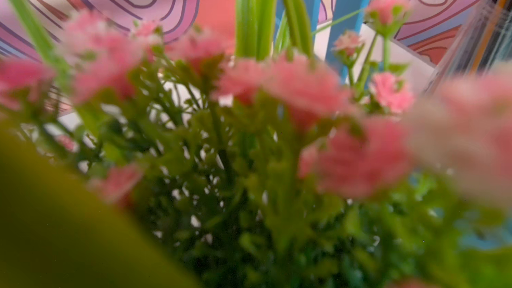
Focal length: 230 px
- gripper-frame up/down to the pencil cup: 0.06 m up
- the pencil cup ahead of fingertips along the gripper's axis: 0.17 m
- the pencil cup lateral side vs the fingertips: Right
